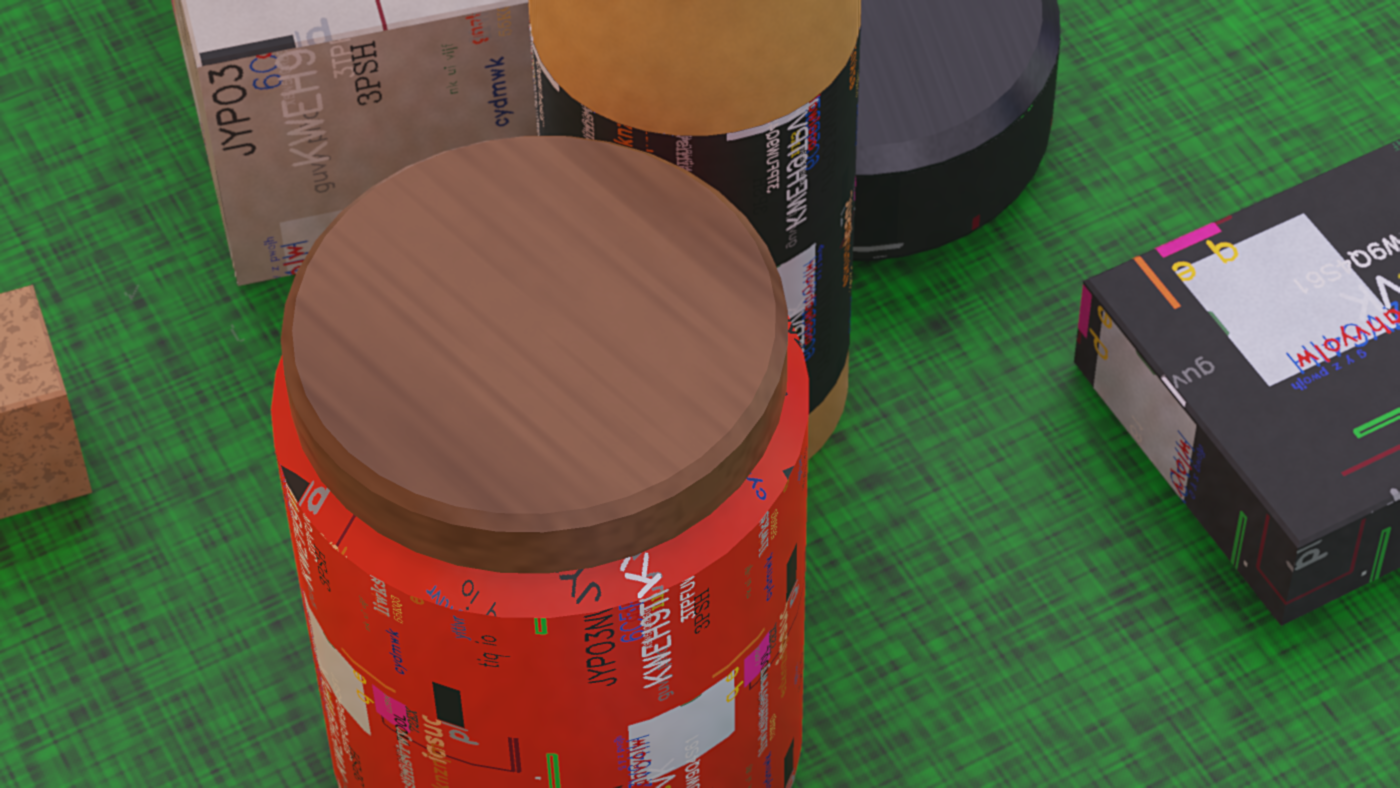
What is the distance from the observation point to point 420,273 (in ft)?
1.815

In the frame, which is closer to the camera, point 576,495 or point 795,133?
point 576,495

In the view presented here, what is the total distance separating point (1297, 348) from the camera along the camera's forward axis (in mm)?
667

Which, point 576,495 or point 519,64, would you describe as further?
point 519,64

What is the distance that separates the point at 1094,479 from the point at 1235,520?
0.034 m

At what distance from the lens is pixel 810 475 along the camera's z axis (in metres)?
0.684

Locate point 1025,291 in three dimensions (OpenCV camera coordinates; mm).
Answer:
(67, -21, 712)

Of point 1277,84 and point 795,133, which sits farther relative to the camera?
point 1277,84

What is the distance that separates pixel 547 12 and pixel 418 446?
0.097 meters

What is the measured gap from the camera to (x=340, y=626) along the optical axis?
0.566 meters

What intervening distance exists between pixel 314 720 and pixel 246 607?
1.16 inches

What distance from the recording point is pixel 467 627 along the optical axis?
1.775ft

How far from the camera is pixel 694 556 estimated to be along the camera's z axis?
21.31 inches

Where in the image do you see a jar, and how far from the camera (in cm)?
(548, 477), 52.8 cm

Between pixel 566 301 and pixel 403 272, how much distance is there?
2.7cm

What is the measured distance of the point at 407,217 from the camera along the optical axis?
22.06 inches

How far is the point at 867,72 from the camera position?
0.702m

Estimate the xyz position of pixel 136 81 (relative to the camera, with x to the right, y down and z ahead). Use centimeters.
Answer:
(-12.2, -6.7, 75.0)
